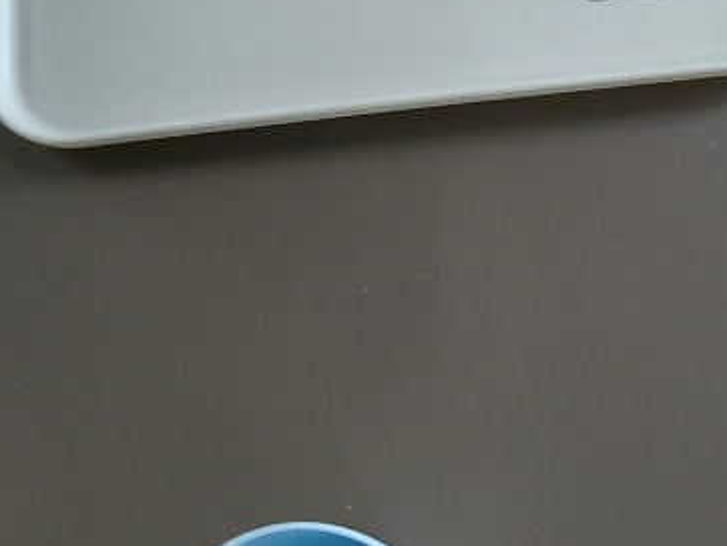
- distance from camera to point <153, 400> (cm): 32.8
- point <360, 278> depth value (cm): 32.8
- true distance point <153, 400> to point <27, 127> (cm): 11.0
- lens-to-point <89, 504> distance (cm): 32.3
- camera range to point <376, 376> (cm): 32.1
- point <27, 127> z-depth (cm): 34.6
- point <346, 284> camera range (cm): 32.9
